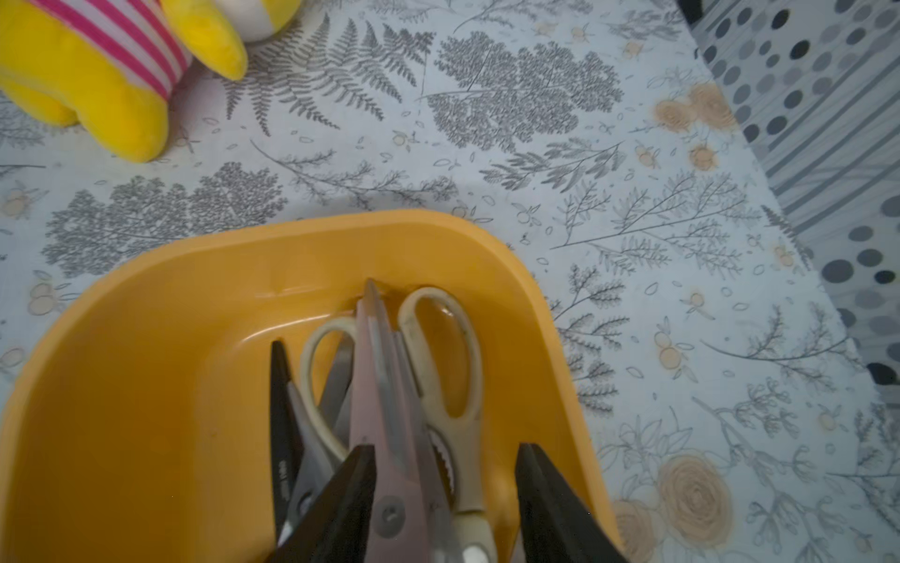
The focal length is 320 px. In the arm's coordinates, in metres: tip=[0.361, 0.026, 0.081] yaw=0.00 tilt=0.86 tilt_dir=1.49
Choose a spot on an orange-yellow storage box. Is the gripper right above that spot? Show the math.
Orange-yellow storage box: at (195, 317)
Going straight down, the gripper lands at: (437, 449)
Error right in the image ≈ -0.097 m
Error up in the image ≈ 0.044 m
Image right, in the arm's axes = (cos(yaw), sin(yaw)) = (cos(0.00), sin(0.00)) = (1.000, 0.000)
Image up, in the arm's axes = (-sin(yaw), cos(yaw)) = (0.000, 1.000)
Move = error right × image right + error up × image up = -0.097 × (1.000, 0.000) + 0.044 × (0.000, 1.000) = (-0.097, 0.044) m
New position = tip + move = (0.361, 0.026) + (-0.097, 0.044) = (0.264, 0.070) m
Length of the move = √((-0.097)² + 0.044²) = 0.107 m
Lined up (within 0.02 m)? 0.107 ≥ 0.02, so no
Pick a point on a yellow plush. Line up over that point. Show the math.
Yellow plush: at (97, 73)
Going straight down, the gripper lands at: (437, 449)
Error right in the image ≈ -0.159 m
Error up in the image ≈ 0.144 m
Image right, in the arm's axes = (cos(yaw), sin(yaw)) = (cos(0.00), sin(0.00)) = (1.000, 0.000)
Image up, in the arm's axes = (-sin(yaw), cos(yaw)) = (0.000, 1.000)
Move = error right × image right + error up × image up = -0.159 × (1.000, 0.000) + 0.144 × (0.000, 1.000) = (-0.159, 0.144) m
New position = tip + move = (0.361, 0.026) + (-0.159, 0.144) = (0.202, 0.170) m
Length of the move = √((-0.159)² + 0.144²) = 0.215 m
Lined up to begin with (within 0.02 m)? 0.215 ≥ 0.02, so no
